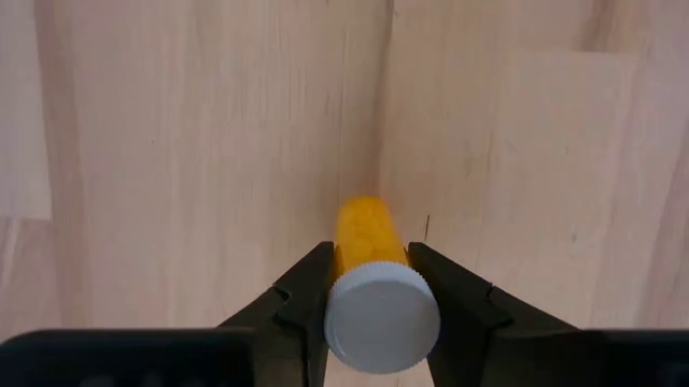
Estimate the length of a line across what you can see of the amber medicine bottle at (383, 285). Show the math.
Physical size ~ 2.1 cm
Edge pixels: (333, 285), (427, 285)
Apparent size = 427 - 333 = 94 px
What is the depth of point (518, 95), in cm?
13.3
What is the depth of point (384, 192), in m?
0.142
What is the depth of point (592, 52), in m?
0.129
